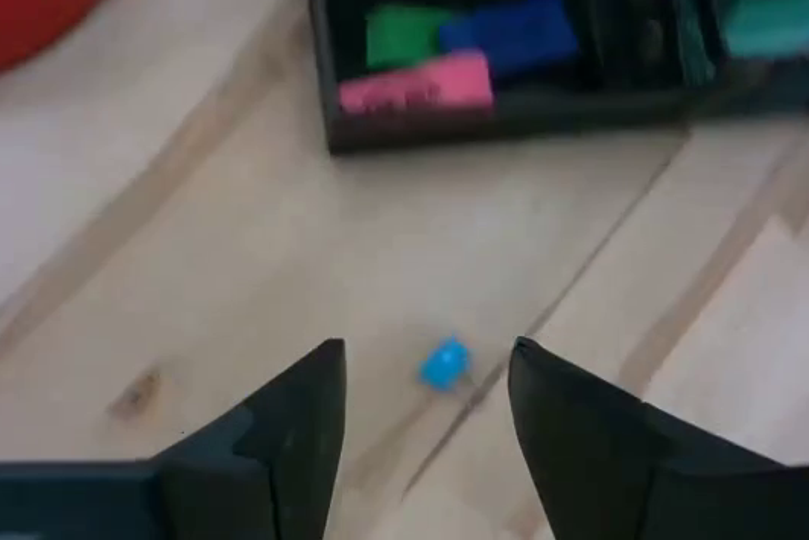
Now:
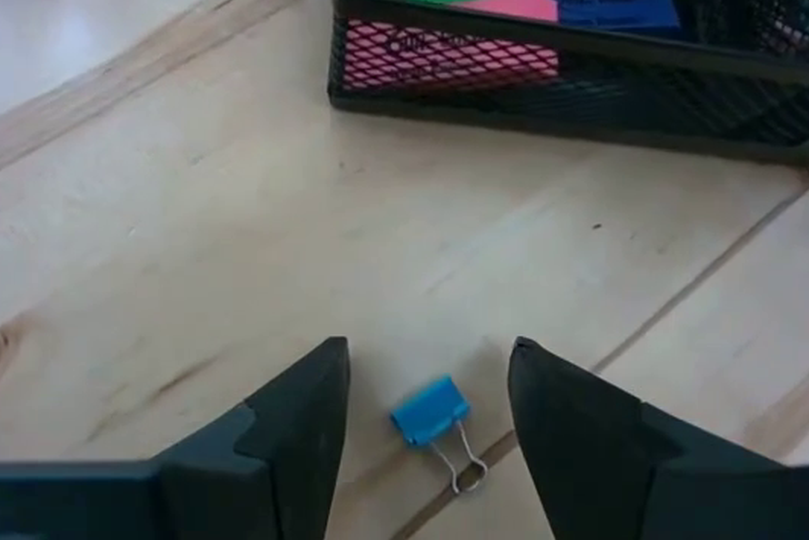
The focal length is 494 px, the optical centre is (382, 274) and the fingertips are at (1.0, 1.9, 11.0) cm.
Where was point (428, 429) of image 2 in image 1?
[445, 374]
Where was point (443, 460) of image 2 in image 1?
[458, 392]
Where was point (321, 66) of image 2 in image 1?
[314, 125]
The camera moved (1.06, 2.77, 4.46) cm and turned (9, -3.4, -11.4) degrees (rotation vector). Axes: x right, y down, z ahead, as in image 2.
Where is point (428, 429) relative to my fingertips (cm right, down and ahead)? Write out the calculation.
Match in image 1: (445, 374)
Lens distortion: small
With the camera's turn undone = (445, 374) rotated by (-9, 3.4, 11.4) degrees = (448, 473)
Shift in y = 473 - 429 = 44 px
Pixels from centre = 473 - 274 = 199 px
Depth = (focal length · move down - pixels from centre · move ahead) / shift = (494 · 2.77 - 199 · 4.46) / 44 = (1368.38 - 887.54) / 44 = 480.84 / 44 = 10.9 cm
Right of the camera = (x - centre x) · depth / focal length = (428 - 382) · 10.9 / 494 = 1.0 cm
Down from the camera = (y - centre y) · depth / focal length = (429 - 274) · 10.9 / 494 = 3.4 cm
From the fingertips = (right, down, depth) - fingertips = (1.0, 3.4, 10.9) - (1.0, 1.9, 11.0) = (0.0, 1.5, -0.1) cm
Between the fingers? maybe
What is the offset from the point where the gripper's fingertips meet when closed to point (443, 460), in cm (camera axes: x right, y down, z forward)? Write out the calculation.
Match in image 1: (458, 392)
Lens distortion: small
With the camera's turn undone = (458, 392) rotated by (-9, 3.4, 11.4) degrees = (459, 496)
Shift in y = 496 - 460 = 36 px
Pixels from centre = 496 - 274 = 222 px
Depth = (focal length · move down - pixels from centre · move ahead) / shift = (494 · 2.77 - 222 · 4.46) / 36 = (1368.38 - 990.12) / 36 = 378.26 / 36 = 10.5 cm
Right of the camera = (x - centre x) · depth / focal length = (443 - 382) · 10.5 / 494 = 1.3 cm
Down from the camera = (y - centre y) · depth / focal length = (460 - 274) · 10.5 / 494 = 4.0 cm
From the fingertips = (right, down, depth) - fingertips = (1.3, 4.0, 10.5) - (1.0, 1.9, 11.0) = (0.3, 2.1, -0.5) cm
Between the fingers? no
